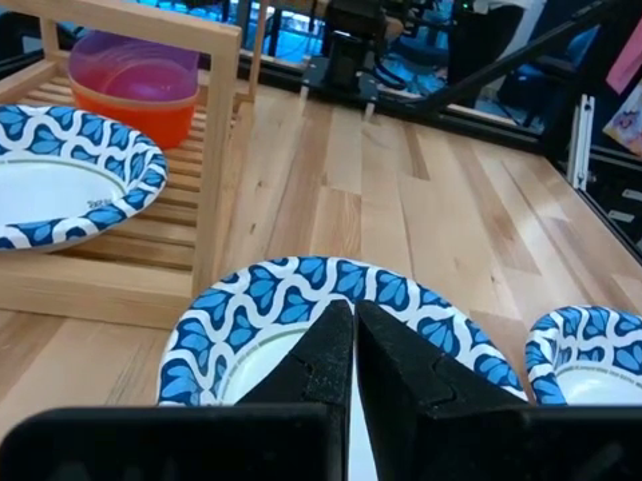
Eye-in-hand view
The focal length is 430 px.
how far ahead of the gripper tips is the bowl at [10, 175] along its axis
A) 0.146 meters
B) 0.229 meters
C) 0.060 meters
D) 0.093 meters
B

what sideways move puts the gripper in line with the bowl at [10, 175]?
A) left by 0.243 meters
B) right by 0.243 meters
A

